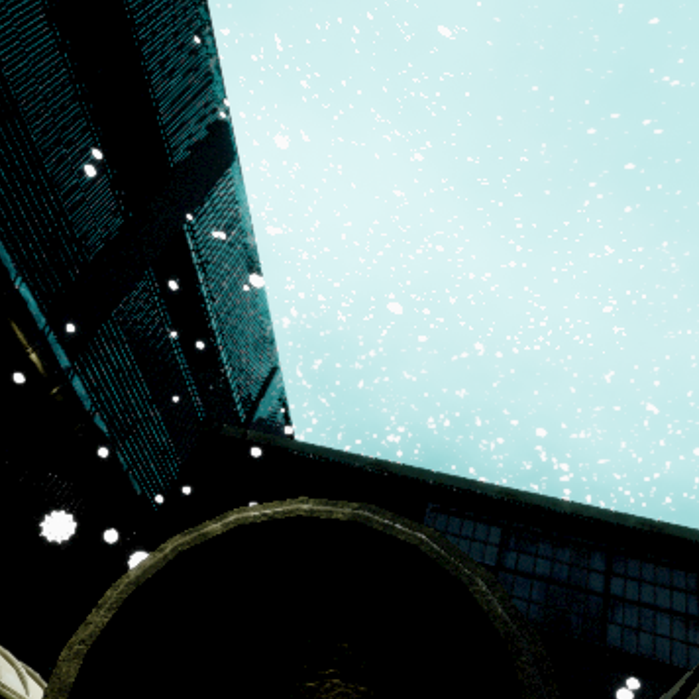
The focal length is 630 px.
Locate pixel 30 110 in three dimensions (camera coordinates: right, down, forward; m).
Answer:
(-4.77, -3.47, 9.70)

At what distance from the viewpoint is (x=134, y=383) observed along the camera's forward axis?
519 inches

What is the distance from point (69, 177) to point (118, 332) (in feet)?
10.0

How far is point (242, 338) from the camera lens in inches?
711

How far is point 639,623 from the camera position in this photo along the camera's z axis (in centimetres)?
793

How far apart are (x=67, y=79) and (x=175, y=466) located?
28.6 ft

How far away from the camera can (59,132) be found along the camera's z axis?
33.9 feet

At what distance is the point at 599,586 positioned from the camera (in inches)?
328

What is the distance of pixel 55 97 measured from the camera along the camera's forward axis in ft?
33.4

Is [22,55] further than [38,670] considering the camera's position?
No

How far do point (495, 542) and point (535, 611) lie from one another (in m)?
1.11

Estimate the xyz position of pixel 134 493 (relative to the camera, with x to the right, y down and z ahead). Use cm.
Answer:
(-393, 265, 1102)

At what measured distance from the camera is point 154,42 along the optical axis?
12.4 m

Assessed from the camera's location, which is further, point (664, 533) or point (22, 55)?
point (22, 55)

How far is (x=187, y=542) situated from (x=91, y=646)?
567 millimetres

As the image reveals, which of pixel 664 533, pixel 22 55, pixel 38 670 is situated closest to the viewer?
pixel 664 533

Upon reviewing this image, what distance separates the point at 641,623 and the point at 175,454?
1100 cm

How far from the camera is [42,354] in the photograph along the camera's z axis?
844cm

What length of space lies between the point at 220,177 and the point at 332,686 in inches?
503

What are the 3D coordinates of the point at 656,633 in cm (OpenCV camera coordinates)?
(394, 368, 783)

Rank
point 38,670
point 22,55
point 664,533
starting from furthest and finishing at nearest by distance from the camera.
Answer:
point 38,670, point 22,55, point 664,533

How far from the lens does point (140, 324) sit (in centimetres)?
1311
